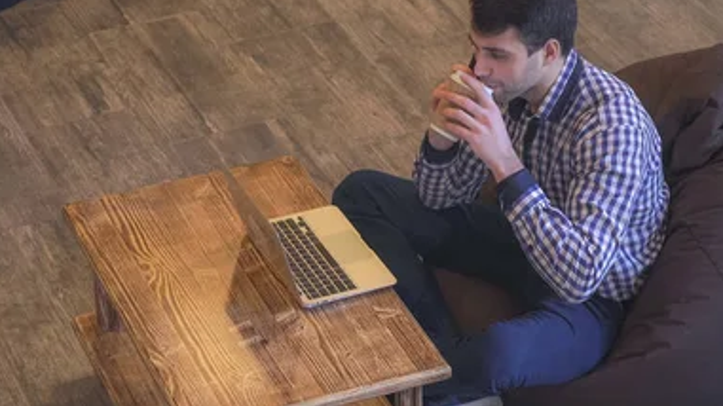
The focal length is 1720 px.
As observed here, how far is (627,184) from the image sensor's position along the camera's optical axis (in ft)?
9.45

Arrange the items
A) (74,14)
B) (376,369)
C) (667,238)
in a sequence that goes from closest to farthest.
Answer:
(376,369) < (667,238) < (74,14)

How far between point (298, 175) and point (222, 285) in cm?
37

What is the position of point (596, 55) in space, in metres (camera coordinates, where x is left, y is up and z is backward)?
(-0.58, 0.36, -4.25)

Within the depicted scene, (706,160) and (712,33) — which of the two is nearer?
(706,160)

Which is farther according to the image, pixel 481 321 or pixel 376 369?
pixel 481 321

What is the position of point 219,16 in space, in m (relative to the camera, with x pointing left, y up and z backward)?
(0.36, 0.47, -4.37)

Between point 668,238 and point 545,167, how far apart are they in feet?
0.93

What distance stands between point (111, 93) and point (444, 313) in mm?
1237

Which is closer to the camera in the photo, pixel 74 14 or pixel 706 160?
pixel 706 160

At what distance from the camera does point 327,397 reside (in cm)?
260

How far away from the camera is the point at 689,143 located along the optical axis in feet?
10.9

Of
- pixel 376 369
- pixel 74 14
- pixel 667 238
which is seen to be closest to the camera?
pixel 376 369

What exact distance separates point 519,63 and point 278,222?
1.62 feet

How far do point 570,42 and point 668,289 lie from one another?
19.2 inches

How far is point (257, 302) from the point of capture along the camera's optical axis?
2.79 meters

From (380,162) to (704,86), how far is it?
0.78 meters

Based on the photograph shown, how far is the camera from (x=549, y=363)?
2.99 m

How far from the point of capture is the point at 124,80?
162 inches

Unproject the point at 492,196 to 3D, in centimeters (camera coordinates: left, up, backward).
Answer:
(-26, 1, -345)

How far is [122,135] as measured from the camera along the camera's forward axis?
3.90m

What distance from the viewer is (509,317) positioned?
10.5 feet

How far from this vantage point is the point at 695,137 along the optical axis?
10.9 feet
